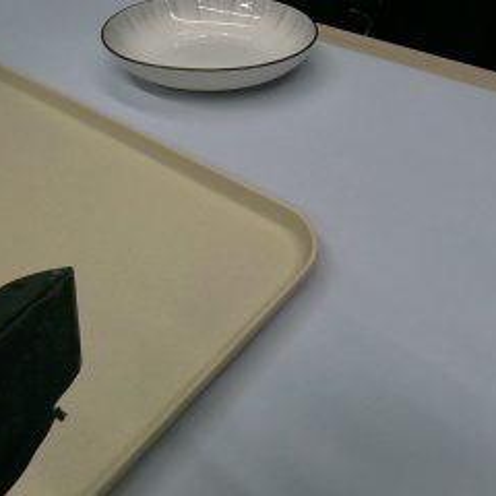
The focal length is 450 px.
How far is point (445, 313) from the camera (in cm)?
21.4
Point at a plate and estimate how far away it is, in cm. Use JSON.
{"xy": [205, 46], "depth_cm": 41.3}
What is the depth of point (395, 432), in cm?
17.4
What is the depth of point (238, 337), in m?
0.191
